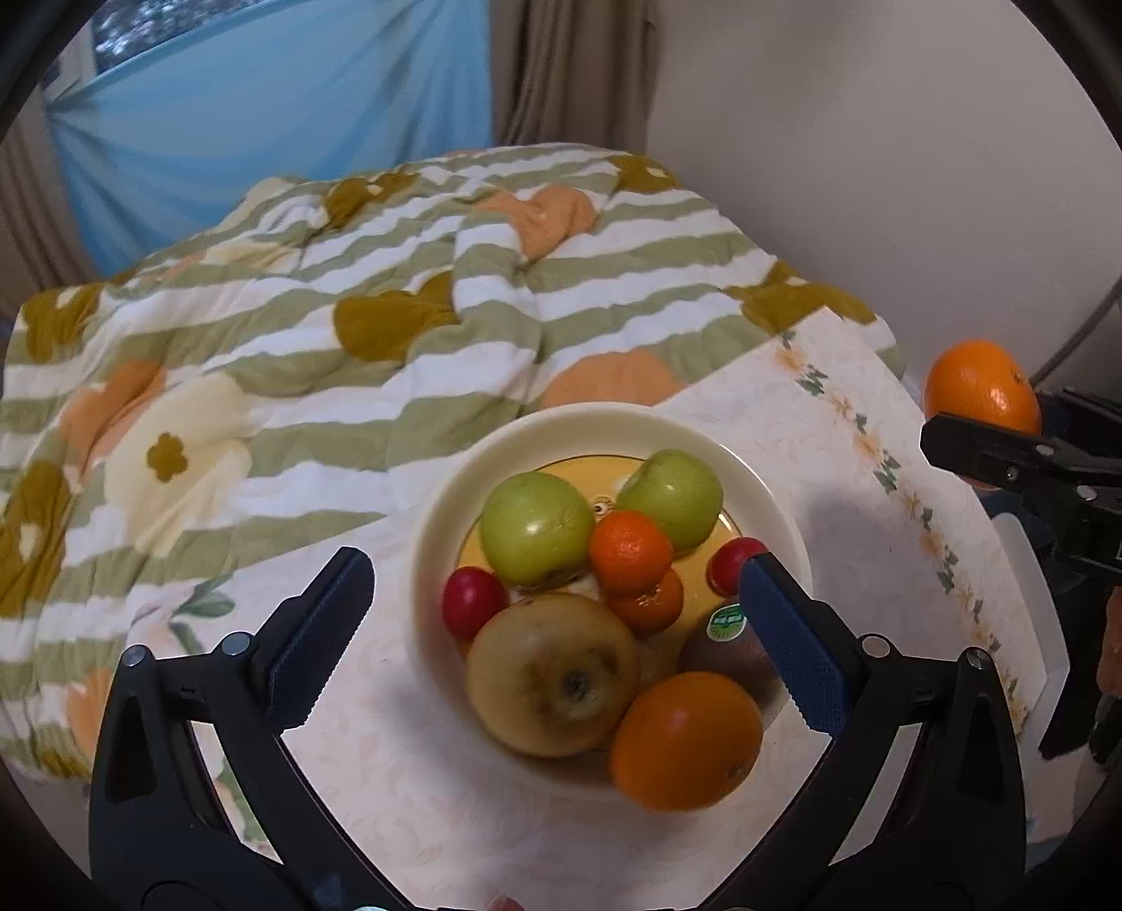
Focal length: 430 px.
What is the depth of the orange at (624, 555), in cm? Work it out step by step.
Physical size ~ 3.3 cm
Edges: (599, 581), (656, 524)
Apparent size = sqrt((656 - 599)**2 + (581 - 524)**2) = 81 px
Depth = focal length * physical size / apparent size = 430 * 3.3 / 81 = 17.5 cm
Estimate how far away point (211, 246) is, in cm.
62.6
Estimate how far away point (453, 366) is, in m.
0.46
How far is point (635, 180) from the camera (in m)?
0.85
